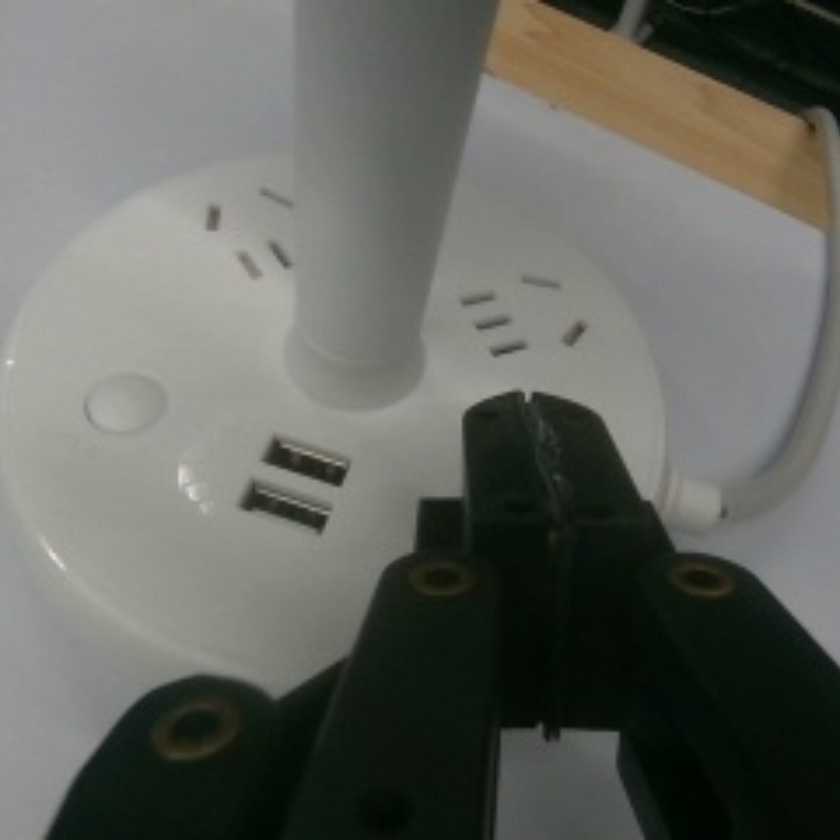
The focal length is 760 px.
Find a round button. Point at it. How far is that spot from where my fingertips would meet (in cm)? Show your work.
Where the fingertips would meet: pixel (509, 478), depth: about 11.2 cm
Round button: pixel (127, 397), depth: about 12.1 cm
Ahead = object depth - fingertip depth = 12.1 - 11.2 = 0.9 cm
Right of the fingertips: about -6.0 cm
Down from the fingertips: about -1.2 cm
Total distance = sqrt(ahead^2 + right^2 + down^2) = sqrt(0.9^2 + (-6.0)^2 + (-1.2)^2) = 6.2 cm
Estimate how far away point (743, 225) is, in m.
0.224
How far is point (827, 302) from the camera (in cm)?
20.8
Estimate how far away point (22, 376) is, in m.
0.120
